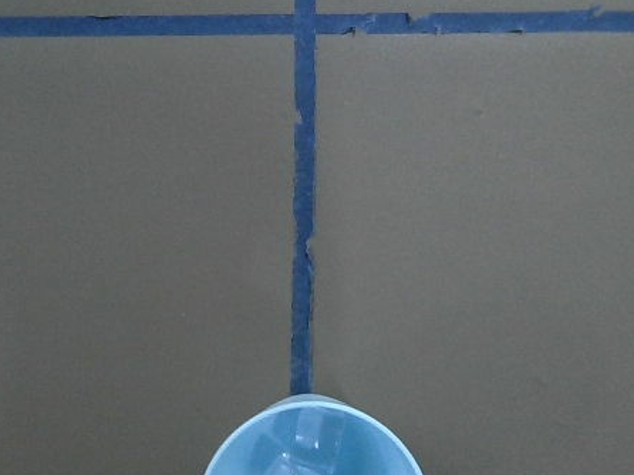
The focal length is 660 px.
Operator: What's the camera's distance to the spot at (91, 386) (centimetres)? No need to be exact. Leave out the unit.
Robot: 29
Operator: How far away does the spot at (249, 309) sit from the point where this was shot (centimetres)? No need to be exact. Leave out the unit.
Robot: 30
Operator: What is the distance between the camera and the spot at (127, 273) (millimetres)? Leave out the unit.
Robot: 298
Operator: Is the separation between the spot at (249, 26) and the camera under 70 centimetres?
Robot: Yes.
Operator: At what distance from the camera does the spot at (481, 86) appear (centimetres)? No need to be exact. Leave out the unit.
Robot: 31
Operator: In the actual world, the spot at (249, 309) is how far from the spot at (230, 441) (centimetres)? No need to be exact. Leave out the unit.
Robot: 10
